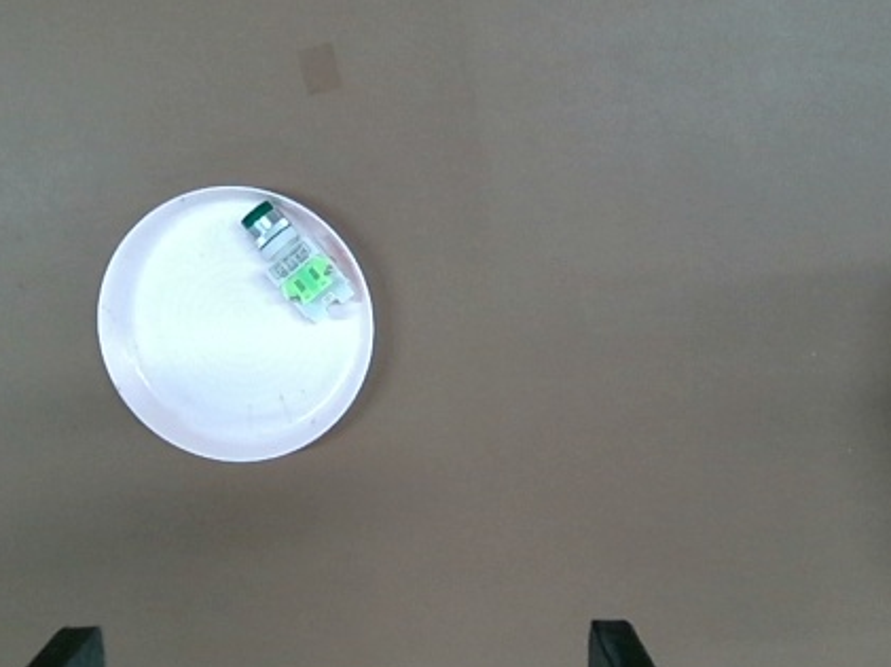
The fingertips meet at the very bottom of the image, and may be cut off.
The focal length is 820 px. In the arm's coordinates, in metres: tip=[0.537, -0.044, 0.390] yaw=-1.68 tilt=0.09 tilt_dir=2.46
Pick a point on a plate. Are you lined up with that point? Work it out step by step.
Plate: at (216, 363)
Spot straight below the gripper: (417, 328)
Error right in the picture: about -0.138 m
Error up in the picture: about -0.022 m
Picture right, in the arm's axes = (cos(yaw), sin(yaw)) = (cos(-1.68), sin(-1.68)) = (-0.109, -0.994)
Picture up, in the arm's axes = (-sin(yaw), cos(yaw)) = (0.994, -0.109)
Move = error right * picture right + error up * picture up = -0.138 * (-0.109, -0.994) + (-0.022) * (0.994, -0.109) = (-0.007, 0.140) m
Target = tip + move = (0.537, -0.044) + (-0.007, 0.140) = (0.530, 0.096) m
Distance to move = sqrt((-0.007)^2 + 0.140^2) = 0.140 m
Lined up (within 0.02 m)? 0.140 >= 0.02, so no
